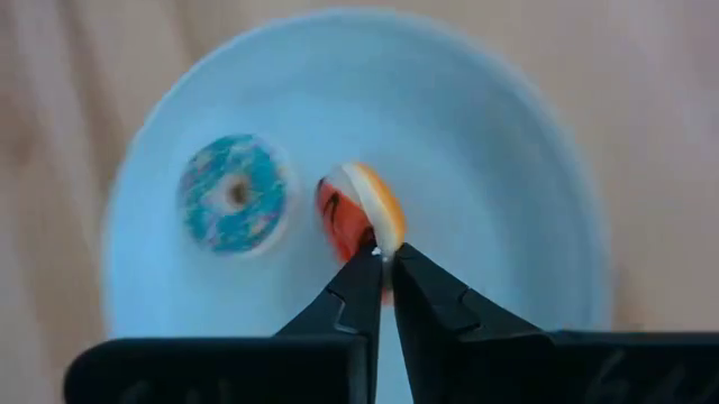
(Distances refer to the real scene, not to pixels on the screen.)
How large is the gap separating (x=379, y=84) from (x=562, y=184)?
0.073 metres

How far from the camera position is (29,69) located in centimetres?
19.4

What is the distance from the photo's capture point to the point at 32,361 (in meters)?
0.184

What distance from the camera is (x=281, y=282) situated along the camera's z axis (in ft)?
0.484

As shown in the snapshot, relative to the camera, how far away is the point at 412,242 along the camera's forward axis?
0.135m

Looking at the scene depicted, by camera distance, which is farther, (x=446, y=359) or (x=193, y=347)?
(x=446, y=359)

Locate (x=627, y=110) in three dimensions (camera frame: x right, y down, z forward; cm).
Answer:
(9.2, -3.0, 12.2)

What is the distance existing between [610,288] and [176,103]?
6.95 inches

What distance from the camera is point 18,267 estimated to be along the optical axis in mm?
189

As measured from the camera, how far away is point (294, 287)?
146 mm

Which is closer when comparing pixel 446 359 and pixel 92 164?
pixel 446 359

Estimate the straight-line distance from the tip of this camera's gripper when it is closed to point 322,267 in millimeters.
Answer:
43

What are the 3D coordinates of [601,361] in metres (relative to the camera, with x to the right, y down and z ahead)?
(0.024, 0.016, 0.035)

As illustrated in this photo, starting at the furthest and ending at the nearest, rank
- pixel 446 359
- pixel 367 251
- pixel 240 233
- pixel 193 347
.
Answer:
1. pixel 240 233
2. pixel 367 251
3. pixel 446 359
4. pixel 193 347

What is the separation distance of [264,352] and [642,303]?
134mm

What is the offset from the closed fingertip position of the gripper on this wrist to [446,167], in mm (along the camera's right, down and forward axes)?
(21, -30, 21)

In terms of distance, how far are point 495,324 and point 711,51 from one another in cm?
12.8

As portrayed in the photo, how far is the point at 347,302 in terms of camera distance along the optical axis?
2.70 inches

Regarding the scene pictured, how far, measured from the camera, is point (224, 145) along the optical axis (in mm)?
150

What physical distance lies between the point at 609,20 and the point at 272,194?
13.7cm

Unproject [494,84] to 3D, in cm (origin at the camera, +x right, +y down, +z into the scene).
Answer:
(4.8, -4.0, 12.7)

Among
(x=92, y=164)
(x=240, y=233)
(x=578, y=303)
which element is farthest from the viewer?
(x=92, y=164)

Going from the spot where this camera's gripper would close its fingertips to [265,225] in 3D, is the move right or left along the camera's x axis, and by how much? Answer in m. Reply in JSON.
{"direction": "left", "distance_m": 0.047}

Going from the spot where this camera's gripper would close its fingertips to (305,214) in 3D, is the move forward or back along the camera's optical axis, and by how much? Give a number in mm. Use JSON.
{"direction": "forward", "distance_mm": 37}

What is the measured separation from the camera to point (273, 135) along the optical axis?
0.488ft

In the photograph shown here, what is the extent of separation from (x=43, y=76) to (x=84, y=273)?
10.8cm

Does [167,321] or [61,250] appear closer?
[167,321]
